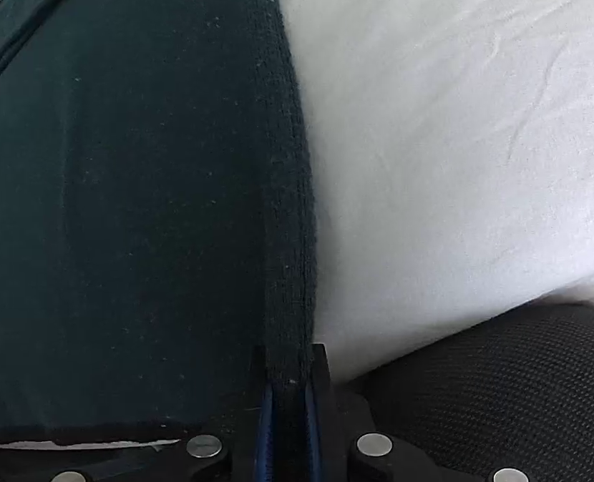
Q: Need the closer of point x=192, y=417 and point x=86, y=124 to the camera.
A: Point x=192, y=417
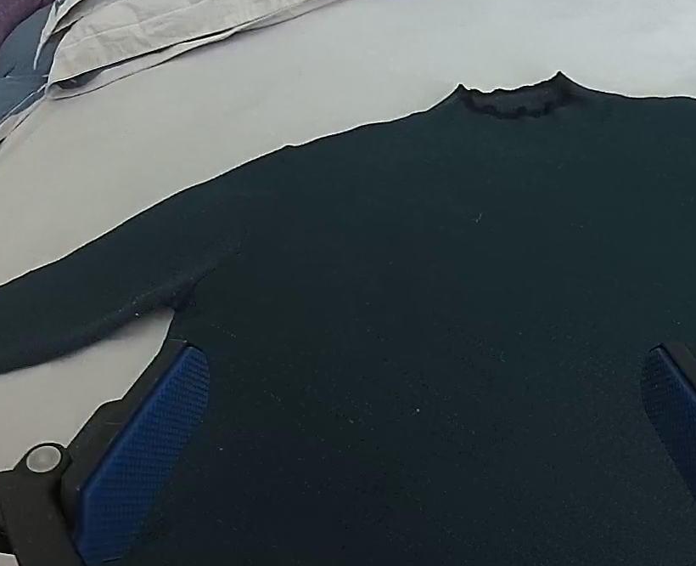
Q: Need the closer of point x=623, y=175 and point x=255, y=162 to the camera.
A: Point x=623, y=175
